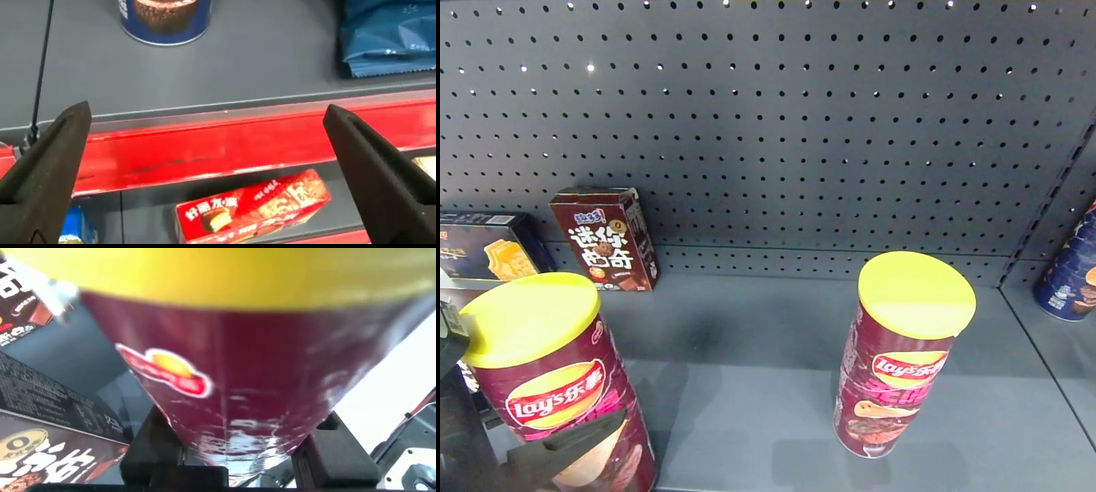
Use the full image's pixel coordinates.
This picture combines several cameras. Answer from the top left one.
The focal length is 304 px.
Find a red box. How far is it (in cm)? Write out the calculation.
Location: (255, 216)
Edges: (183, 232), (329, 192)
Span in pixels = sqrt((329 - 183)**2 + (232 - 192)**2) = 151 px
True span ~ 23.8 cm
Depth = focal length * true span / span in pixels = 304 * 23.8 / 151 = 47.9 cm
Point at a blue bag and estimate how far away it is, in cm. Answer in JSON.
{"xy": [414, 11], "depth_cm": 17.9}
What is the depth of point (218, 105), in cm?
18.8
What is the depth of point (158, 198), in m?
0.57
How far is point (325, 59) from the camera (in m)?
0.22
